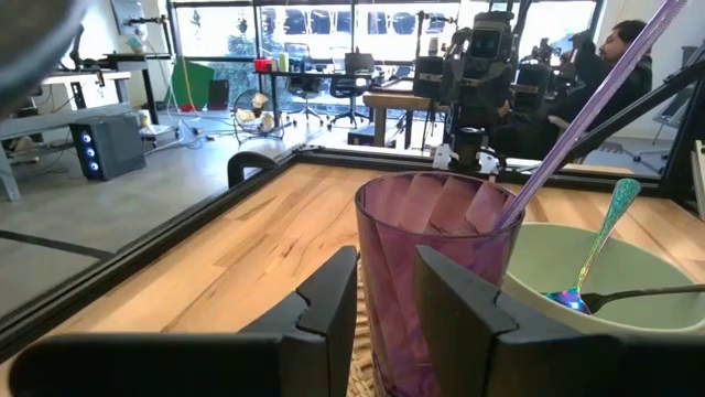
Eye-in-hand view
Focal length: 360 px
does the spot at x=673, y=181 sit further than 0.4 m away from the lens Yes
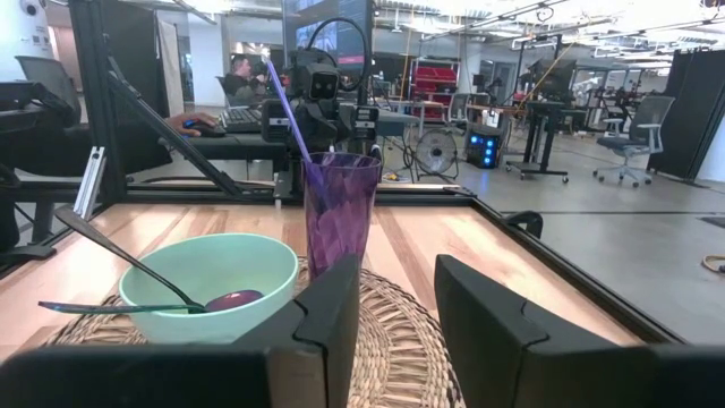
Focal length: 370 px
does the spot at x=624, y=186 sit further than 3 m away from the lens Yes
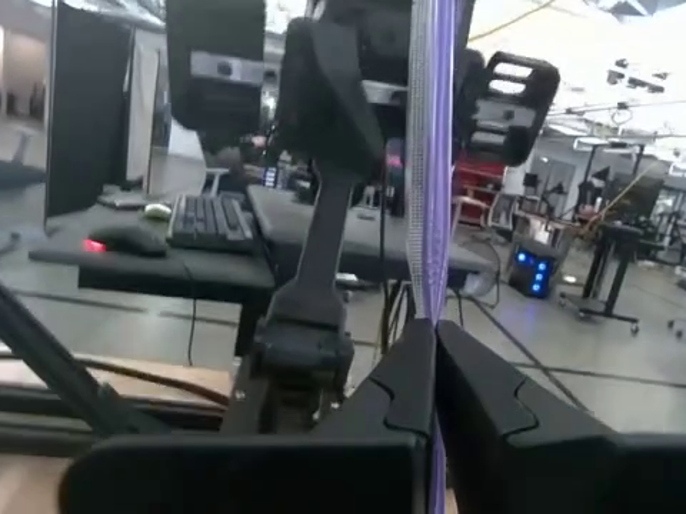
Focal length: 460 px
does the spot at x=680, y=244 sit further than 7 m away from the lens No
